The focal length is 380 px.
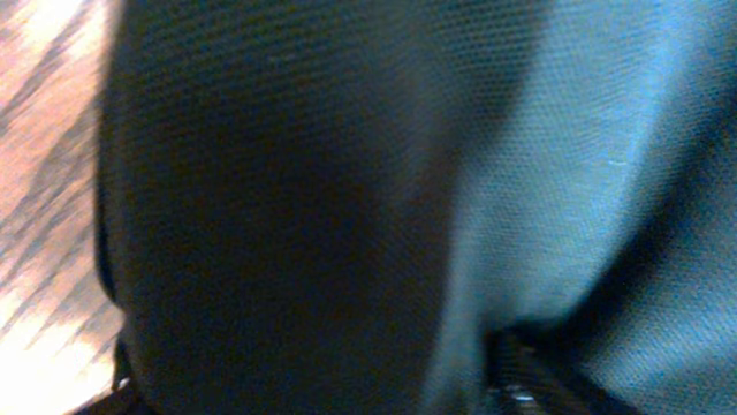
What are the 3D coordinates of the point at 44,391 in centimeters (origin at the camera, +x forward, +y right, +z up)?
(10.4, -9.2, -5.1)

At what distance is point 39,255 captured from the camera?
0.088 metres

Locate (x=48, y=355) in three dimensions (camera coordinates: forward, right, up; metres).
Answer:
(0.100, -0.087, -0.040)

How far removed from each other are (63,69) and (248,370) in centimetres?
7.2

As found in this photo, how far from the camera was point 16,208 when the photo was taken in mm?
83

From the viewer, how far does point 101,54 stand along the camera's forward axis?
0.074 m

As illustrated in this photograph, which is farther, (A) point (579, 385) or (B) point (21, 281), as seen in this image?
(B) point (21, 281)

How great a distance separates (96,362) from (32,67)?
0.254 ft

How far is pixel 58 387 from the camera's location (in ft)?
0.343

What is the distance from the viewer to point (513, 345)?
0.268 feet

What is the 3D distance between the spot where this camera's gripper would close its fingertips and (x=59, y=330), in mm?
81

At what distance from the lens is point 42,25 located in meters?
0.071

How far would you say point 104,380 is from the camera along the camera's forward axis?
10.6 centimetres

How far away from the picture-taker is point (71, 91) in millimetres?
76

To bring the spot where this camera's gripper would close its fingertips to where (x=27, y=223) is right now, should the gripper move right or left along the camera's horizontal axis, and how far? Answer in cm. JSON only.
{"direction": "left", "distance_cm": 7.8}

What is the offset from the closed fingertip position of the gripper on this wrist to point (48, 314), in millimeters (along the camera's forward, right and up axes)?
(0, -81, 7)

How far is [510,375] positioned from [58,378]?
120 mm

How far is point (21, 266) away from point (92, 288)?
1.6 cm

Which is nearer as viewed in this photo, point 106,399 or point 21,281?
point 106,399

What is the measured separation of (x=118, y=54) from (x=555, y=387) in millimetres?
102

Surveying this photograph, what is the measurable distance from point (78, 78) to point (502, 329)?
10.9 centimetres

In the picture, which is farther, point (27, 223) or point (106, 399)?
point (27, 223)

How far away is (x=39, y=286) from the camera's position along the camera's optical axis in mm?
91

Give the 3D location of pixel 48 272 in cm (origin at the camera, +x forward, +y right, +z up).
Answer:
(9.0, -7.9, -1.6)
